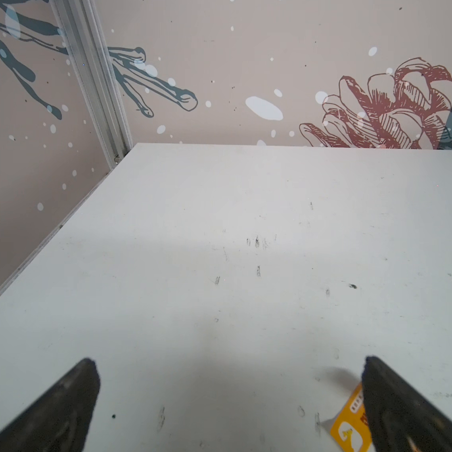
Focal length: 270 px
Fingertips to the orange label at 352,435: how far?
My estimate: 121 mm.
